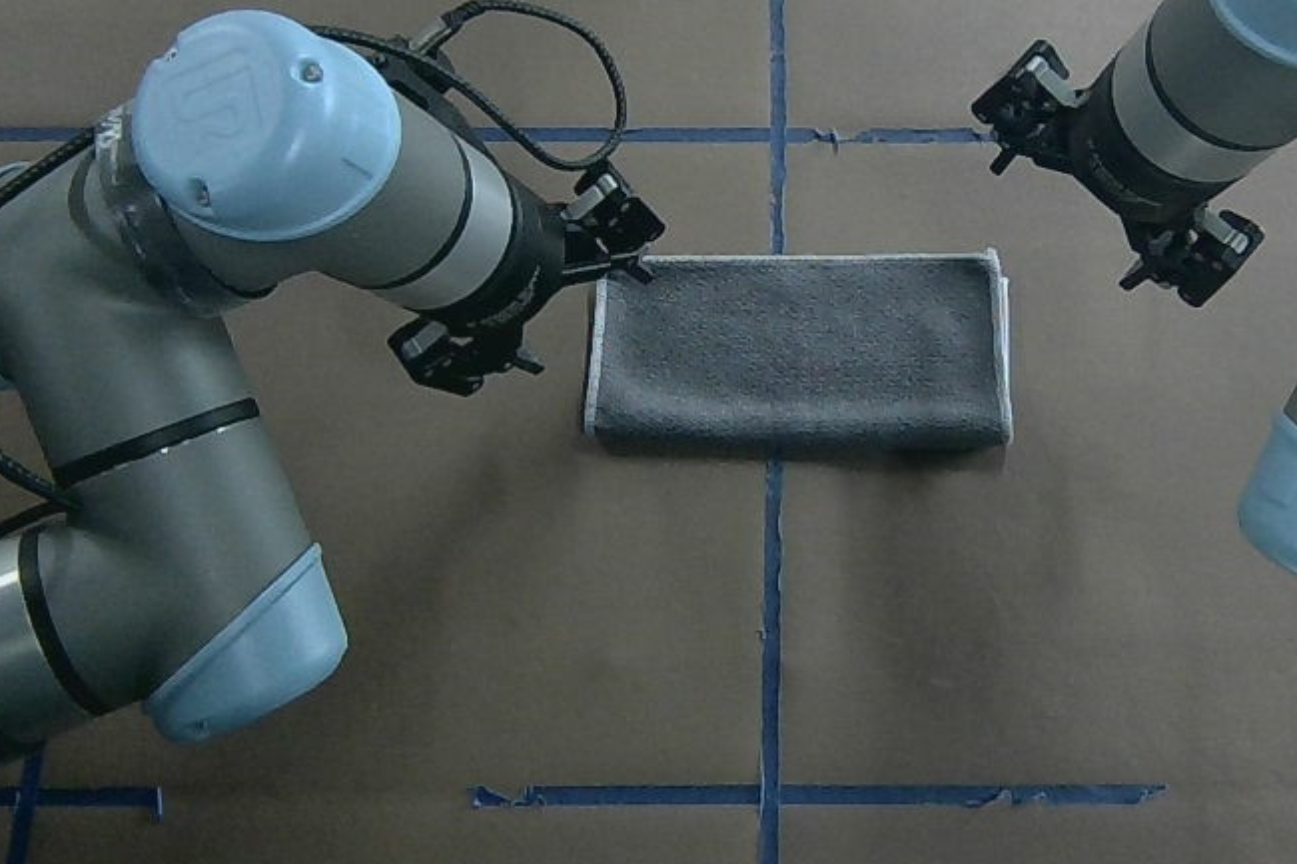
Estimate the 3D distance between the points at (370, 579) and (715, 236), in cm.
28.7
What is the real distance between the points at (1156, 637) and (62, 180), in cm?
59.4
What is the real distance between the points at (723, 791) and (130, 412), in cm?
39.6
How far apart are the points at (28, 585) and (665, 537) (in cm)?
37.0
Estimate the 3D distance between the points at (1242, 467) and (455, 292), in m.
0.48
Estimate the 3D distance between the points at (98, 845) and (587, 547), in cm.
29.6
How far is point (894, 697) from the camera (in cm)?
77.8
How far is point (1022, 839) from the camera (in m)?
0.75
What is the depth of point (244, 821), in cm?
75.0
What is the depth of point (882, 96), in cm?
90.9
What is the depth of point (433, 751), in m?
0.76
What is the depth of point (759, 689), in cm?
78.1
